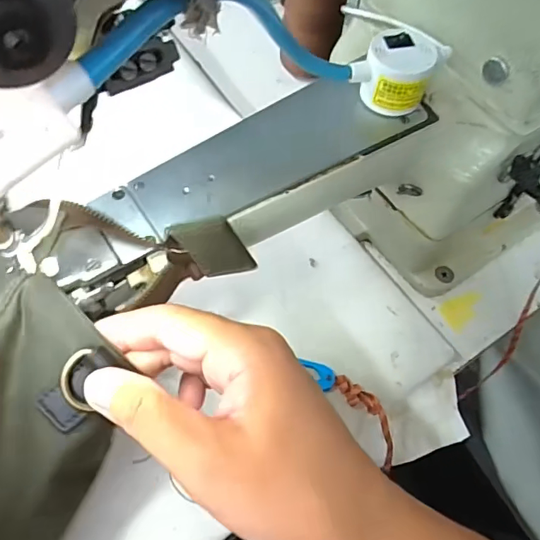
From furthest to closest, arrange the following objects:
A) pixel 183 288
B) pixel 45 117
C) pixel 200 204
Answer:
pixel 183 288
pixel 200 204
pixel 45 117

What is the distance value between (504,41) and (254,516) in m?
0.26

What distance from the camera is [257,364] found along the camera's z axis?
7.50 inches

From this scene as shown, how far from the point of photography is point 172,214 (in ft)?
0.79

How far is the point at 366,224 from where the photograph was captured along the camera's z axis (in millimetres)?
416

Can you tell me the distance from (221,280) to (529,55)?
0.24 metres

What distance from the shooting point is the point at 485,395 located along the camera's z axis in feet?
2.17

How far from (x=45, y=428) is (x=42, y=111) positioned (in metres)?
0.15

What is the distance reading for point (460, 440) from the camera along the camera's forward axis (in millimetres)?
358

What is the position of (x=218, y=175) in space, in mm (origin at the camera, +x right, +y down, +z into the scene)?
(-27, -49, 251)

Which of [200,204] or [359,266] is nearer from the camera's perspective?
[200,204]

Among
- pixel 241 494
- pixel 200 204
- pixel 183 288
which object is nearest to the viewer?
pixel 241 494

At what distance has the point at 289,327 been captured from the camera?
36.3 centimetres

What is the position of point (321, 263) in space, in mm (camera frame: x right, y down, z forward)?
(41, -5, 382)

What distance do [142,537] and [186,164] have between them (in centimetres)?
22.2

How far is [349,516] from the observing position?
0.18m

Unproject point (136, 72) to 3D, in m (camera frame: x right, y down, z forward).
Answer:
(-0.053, -0.078, 0.191)

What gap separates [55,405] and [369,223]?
287mm

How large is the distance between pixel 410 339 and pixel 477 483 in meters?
0.23

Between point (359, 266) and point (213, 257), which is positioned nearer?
point (213, 257)

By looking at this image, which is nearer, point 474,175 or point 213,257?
point 213,257

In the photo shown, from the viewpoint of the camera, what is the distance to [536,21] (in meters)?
0.23

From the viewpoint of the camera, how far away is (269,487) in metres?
0.17
